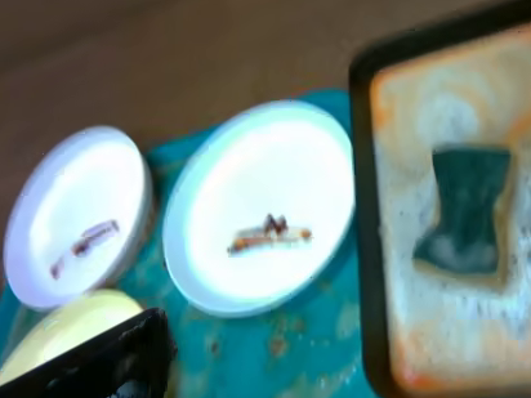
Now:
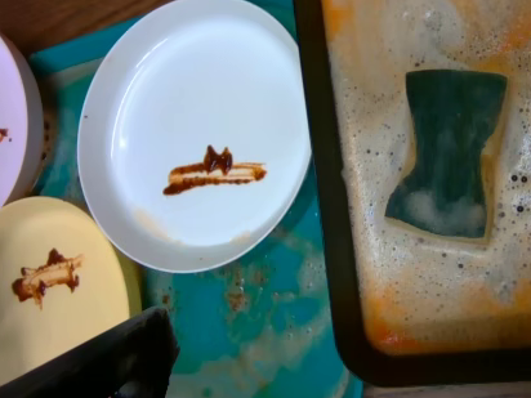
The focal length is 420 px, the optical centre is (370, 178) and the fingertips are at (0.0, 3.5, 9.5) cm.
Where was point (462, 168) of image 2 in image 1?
[477, 218]
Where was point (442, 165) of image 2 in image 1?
[461, 216]
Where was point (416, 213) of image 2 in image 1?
[439, 254]
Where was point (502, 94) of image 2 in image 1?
[507, 162]
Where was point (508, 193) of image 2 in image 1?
[519, 243]
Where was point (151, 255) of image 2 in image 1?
[209, 302]
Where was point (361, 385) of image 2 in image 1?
out of view
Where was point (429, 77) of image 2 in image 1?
[450, 151]
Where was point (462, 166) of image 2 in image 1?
[477, 217]
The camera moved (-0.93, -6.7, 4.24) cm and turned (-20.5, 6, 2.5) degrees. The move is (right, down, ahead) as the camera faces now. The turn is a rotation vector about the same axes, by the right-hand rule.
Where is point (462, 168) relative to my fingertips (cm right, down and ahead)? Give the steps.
In image 1: (477, 218)
Lens distortion: small
With the camera's turn undone = (477, 218) rotated by (20.5, -6, -2.5) degrees = (432, 62)
Disparity in y = 62 − 168 = -106 px
Pixels from centre = 62 − 178 = -116 px
Depth = (focal length × move down − pixels from centre × move ahead) / disparity = (420 × (-6.7) − (-116) × 4.24) / (-106) = (-2814 − (-491.84)) / (-106) = -2322.16 / (-106) = 21.9 cm
Right of the camera = (x − centre x) × depth / focal length = (462 − 370) × 21.9 / 420 = 4.8 cm
Down from the camera = (y − centre y) × depth / focal length = (168 − 178) × 21.9 / 420 = -0.5 cm
From the fingertips = (right, down, depth) − fingertips = (4.8, -0.5, 21.9) − (0.0, 3.5, 9.5) = (4.8, -4.0, 12.4) cm
Between the fingers? no
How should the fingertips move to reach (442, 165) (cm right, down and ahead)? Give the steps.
In image 1: (461, 216)
Lens distortion: small
With the camera's turn undone = (461, 216) rotated by (20.5, -6, -2.5) degrees = (416, 60)
Disparity in y = 60 − 165 = -105 px
Pixels from centre = 60 − 178 = -118 px
Depth = (focal length × move down − pixels from centre × move ahead) / disparity = (420 × (-6.7) − (-118) × 4.24) / (-105) = (-2814 − (-500.32)) / (-105) = -2313.68 / (-105) = 22.0 cm
Right of the camera = (x − centre x) × depth / focal length = (442 − 370) × 22.0 / 420 = 3.8 cm
Down from the camera = (y − centre y) × depth / focal length = (165 − 178) × 22.0 / 420 = -0.7 cm
From the fingertips = (right, down, depth) − fingertips = (3.8, -0.7, 22.0) − (0.0, 3.5, 9.5) = (3.8, -4.2, 12.5) cm
Between the fingers? no
